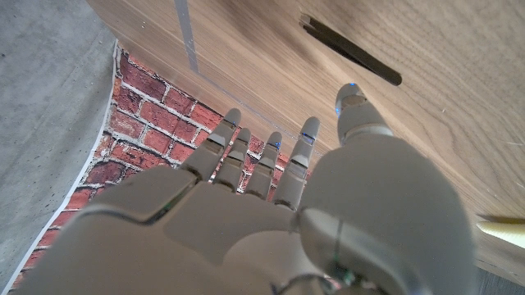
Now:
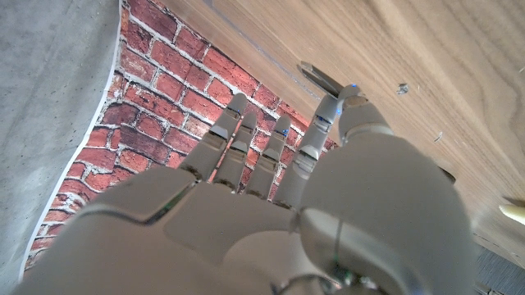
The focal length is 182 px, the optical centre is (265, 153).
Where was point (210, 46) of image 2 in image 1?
[196, 102]
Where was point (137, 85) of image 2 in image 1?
[124, 143]
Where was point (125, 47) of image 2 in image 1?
[115, 110]
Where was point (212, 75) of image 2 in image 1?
[199, 127]
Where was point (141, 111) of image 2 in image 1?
[127, 167]
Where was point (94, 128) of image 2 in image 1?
[77, 189]
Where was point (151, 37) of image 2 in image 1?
[140, 98]
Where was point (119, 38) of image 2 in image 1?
[110, 103]
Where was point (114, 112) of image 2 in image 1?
[99, 171]
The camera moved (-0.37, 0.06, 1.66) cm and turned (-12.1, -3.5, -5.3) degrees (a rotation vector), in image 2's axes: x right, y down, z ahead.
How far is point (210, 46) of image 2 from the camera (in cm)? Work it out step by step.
In image 1: (196, 102)
Lens distortion: small, but non-square pixels can throw off triangulation
Depth by eye ≈ 58.2 cm
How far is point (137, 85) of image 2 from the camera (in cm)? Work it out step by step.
In image 1: (124, 143)
Lens distortion: small
With the camera's turn undone = (124, 143) rotated by (12.1, 3.5, 5.3) degrees = (139, 92)
Disparity in y = 92 - 85 = 7 px, too small to triangulate
Depth by eye ≈ 56.6 cm
